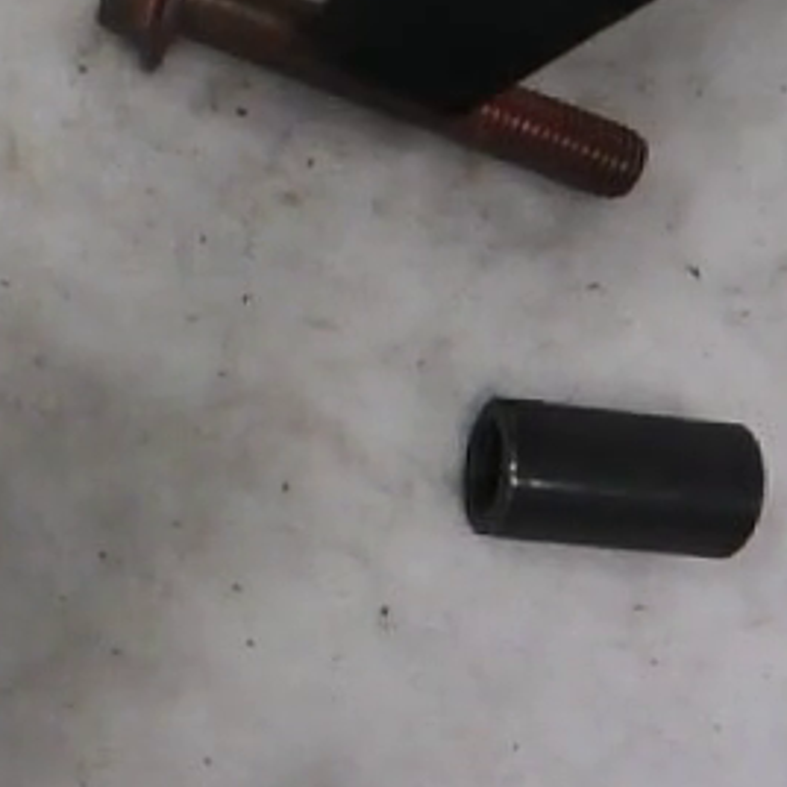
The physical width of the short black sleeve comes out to 17 millimeters.
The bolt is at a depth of 178 millimeters.
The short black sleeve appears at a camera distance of 177 millimeters.
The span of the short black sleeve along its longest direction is 37 millimeters.
